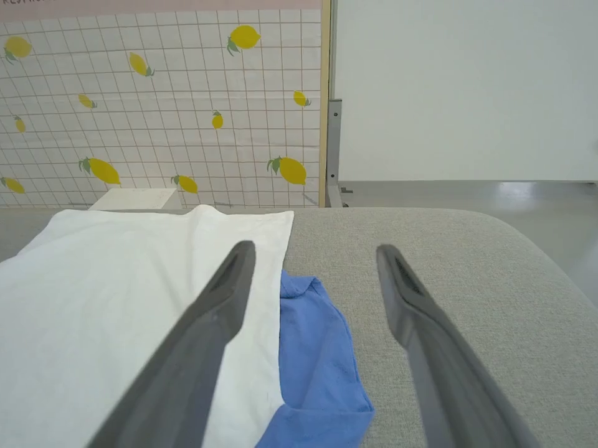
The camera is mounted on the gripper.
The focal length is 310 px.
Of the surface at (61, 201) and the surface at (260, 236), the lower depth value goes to the surface at (260, 236).
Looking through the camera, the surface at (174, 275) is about 34 centimeters away.
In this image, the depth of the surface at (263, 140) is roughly 90 centimeters.
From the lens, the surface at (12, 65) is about 80 centimeters away.
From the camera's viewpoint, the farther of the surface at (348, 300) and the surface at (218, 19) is the surface at (218, 19).
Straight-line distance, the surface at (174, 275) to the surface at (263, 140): 64 centimeters.
